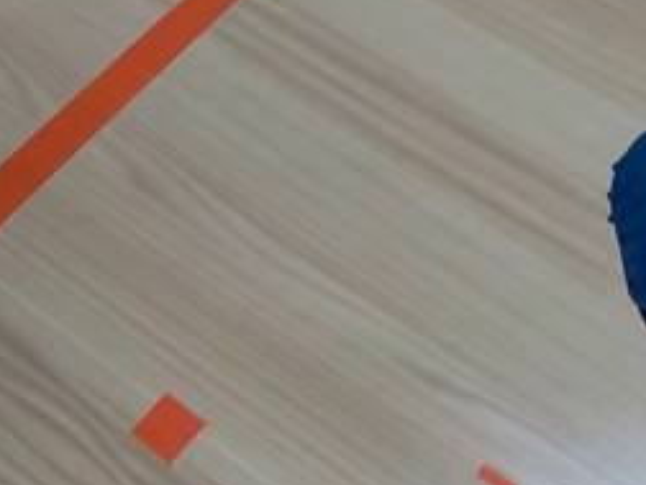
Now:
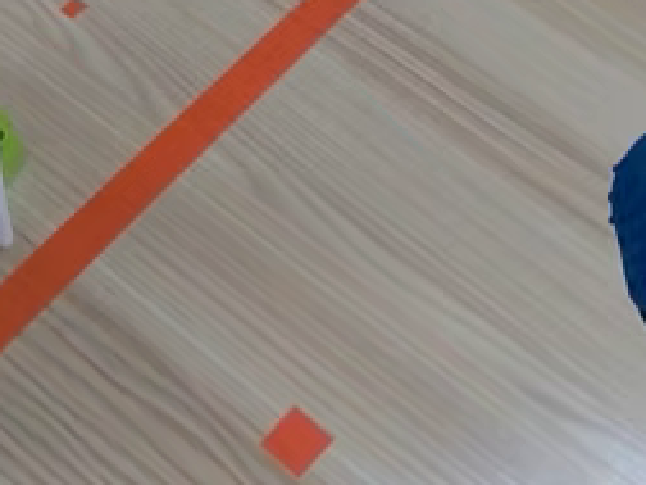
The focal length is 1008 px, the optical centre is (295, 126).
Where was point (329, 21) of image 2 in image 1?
[215, 13]
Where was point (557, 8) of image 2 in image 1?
out of view
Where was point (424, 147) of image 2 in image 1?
[308, 131]
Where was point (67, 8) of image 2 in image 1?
out of view
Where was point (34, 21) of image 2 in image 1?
out of view
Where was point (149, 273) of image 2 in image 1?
[23, 267]
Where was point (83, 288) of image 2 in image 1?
out of view
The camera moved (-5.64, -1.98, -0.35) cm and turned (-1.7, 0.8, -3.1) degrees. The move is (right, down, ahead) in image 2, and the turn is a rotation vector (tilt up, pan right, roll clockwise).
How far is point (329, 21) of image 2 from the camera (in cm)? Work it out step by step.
Same point in image 1: (215, 13)
Lens distortion: small
Corrected for the turn = (215, 13) rotated by (1.7, -0.8, 3.1) degrees = (208, -22)
Disparity in x = 208 − 329 = -121 px
Pixels from centre = 208 − 295 = -87 px
Depth = (focal length × move right − pixels from centre × move ahead) / disparity = (1008 × (-5.64) − (-87) × (-0.35)) / (-121) = (-5685.12 − 30.45) / (-121) = -5715.57 / (-121) = 47.2 cm
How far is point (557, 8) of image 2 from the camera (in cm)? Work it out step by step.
Same point in image 1: out of view, so can't triangulate
Depth by eye ≈ 49.6 cm
